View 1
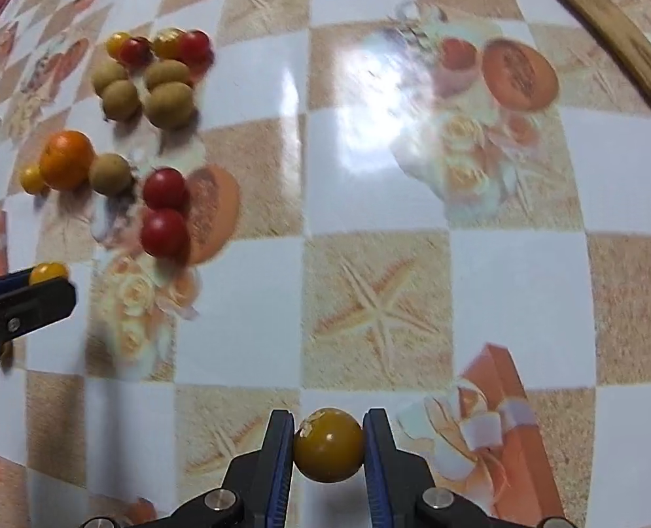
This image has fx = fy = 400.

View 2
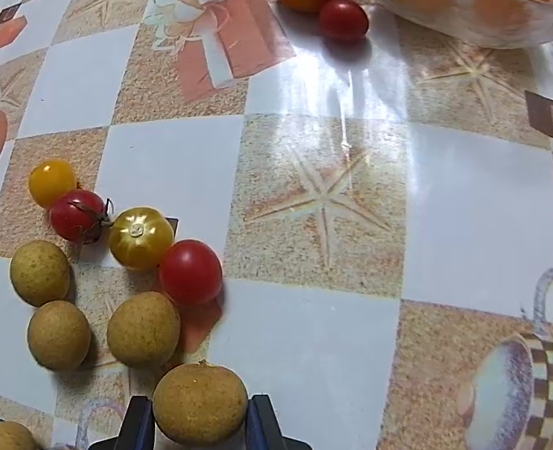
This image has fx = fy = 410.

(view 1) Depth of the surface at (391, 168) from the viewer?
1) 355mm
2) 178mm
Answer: 2) 178mm
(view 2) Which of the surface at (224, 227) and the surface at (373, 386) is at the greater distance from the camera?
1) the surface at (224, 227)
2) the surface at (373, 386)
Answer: 1) the surface at (224, 227)
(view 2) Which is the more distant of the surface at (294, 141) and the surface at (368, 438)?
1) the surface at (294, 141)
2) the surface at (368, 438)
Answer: 1) the surface at (294, 141)
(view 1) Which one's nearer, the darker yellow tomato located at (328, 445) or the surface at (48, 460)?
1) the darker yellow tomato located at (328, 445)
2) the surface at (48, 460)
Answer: 1) the darker yellow tomato located at (328, 445)
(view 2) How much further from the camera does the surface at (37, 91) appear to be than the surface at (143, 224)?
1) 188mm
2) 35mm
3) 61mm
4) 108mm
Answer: 3) 61mm
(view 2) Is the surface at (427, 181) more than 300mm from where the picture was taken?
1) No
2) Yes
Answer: 1) No
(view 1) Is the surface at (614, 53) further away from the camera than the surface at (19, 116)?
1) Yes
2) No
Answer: 2) No
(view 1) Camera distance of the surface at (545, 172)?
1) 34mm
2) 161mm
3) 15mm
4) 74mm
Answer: 2) 161mm
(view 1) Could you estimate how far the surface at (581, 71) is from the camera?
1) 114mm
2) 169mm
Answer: 2) 169mm
